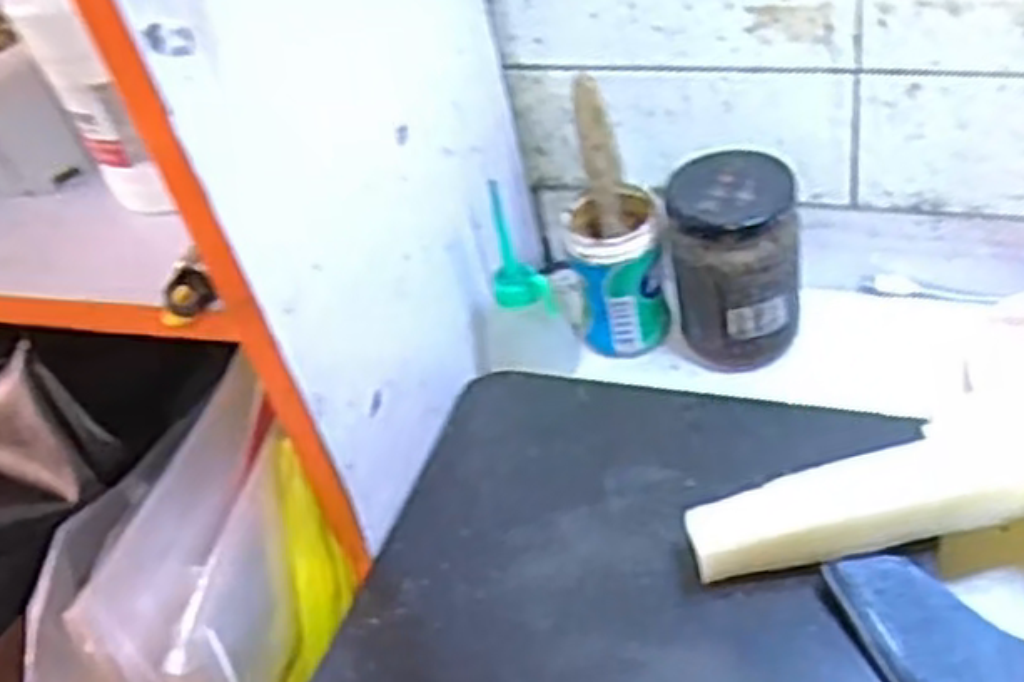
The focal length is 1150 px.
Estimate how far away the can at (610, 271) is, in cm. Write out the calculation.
Edges: (621, 185), (636, 356)
Real span ≈ 9.4 cm
Apparent span = √((636 − 621)² + (356 − 185)²) = 172 px
Distance = focal length × real span / apparent span = 1150 × 9.4 / 172 = 62.8 cm
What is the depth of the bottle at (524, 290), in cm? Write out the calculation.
Edges: (495, 181), (491, 370)
Real span ≈ 9.8 cm
Apparent span = √((495 − 491)² + (370 − 181)²) = 189 px
Distance = focal length × real span / apparent span = 1150 × 9.8 / 189 = 59.6 cm
